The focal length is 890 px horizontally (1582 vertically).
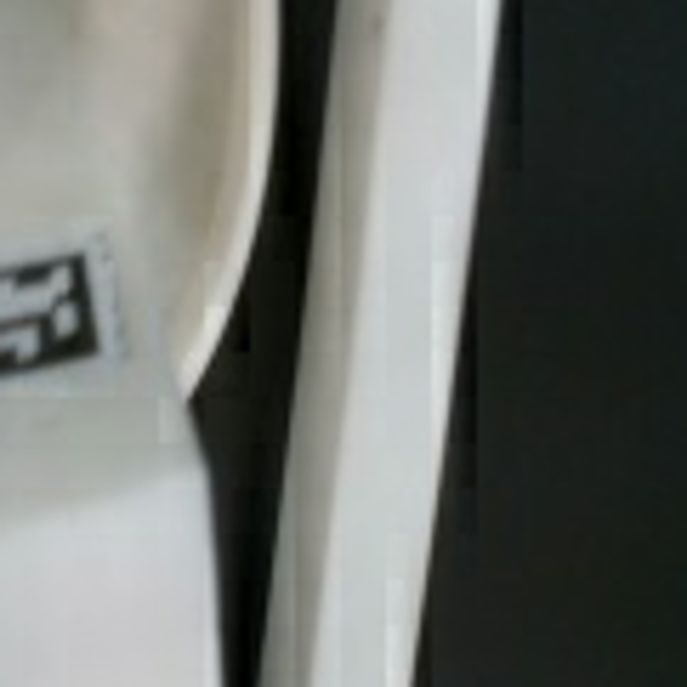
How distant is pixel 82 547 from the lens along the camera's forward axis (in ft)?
0.288

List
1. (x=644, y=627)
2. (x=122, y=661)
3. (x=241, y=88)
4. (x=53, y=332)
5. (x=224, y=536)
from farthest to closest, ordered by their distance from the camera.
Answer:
(x=644, y=627), (x=224, y=536), (x=241, y=88), (x=53, y=332), (x=122, y=661)

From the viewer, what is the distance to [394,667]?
172 mm

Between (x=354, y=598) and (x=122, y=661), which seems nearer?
(x=122, y=661)

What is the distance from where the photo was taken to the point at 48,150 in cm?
16.2

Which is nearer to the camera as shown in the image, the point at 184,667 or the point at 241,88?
the point at 184,667

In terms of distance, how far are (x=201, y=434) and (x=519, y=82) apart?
8.2 centimetres

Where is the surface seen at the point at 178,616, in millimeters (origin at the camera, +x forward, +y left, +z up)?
(92, 17, -16)

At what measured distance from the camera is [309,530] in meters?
0.174

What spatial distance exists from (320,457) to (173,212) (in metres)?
0.038

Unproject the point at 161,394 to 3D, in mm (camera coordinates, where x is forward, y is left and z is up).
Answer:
(102, 21, -3)

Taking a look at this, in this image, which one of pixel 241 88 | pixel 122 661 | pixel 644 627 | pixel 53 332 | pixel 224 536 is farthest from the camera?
pixel 644 627

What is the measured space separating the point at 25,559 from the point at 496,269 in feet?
0.449

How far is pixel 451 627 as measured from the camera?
21.0 centimetres

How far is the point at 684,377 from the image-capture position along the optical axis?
0.224 metres

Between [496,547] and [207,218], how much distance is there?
0.086 metres

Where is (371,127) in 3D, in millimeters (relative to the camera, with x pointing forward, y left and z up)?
(161, -5, 22)

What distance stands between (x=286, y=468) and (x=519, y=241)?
6.0cm

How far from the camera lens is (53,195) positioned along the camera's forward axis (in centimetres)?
16.1

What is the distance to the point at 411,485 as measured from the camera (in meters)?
0.169

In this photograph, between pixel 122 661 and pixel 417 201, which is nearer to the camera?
pixel 122 661

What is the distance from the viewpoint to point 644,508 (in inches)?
8.83

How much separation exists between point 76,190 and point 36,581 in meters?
0.084
